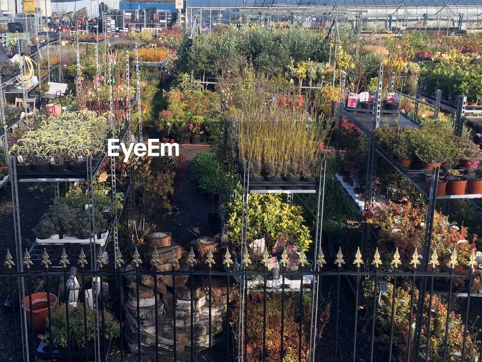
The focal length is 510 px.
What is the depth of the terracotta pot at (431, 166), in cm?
507.4
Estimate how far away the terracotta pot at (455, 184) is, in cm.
471.5
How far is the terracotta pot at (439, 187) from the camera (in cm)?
473.0
